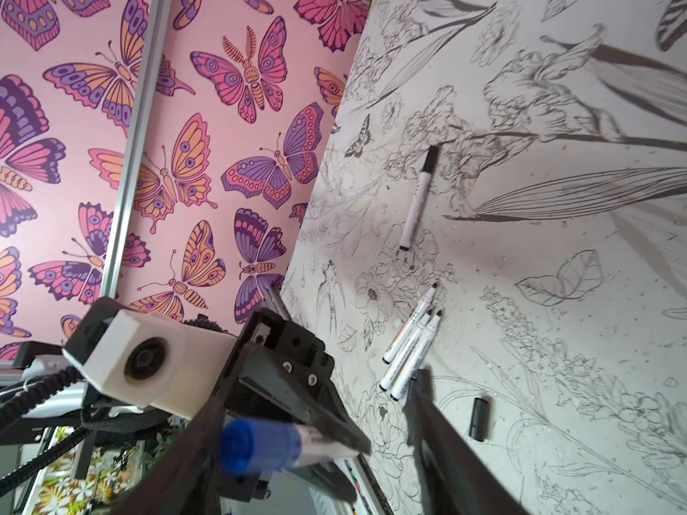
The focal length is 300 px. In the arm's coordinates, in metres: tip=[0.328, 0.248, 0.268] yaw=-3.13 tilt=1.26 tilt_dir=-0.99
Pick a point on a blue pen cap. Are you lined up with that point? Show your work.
Blue pen cap: at (249, 439)
Going straight down, the gripper lands at: (616, 404)
Error right in the image: about -0.010 m
Error up in the image: about -0.006 m
Image right, in the arm's axes = (cos(yaw), sin(yaw)) = (cos(-3.13), sin(-3.13)) = (-1.000, -0.012)
Image up, in the arm's axes = (-sin(yaw), cos(yaw)) = (0.012, -1.000)
Move = error right * image right + error up * image up = -0.010 * (-1.000, -0.012) + (-0.006) * (0.012, -1.000) = (0.010, 0.006) m
New position = tip + move = (0.328, 0.248) + (0.010, 0.006) = (0.338, 0.254) m
Distance to move = sqrt(0.010^2 + 0.006^2) = 0.012 m
Lined up (within 0.02 m)? 0.012 < 0.02, so yes
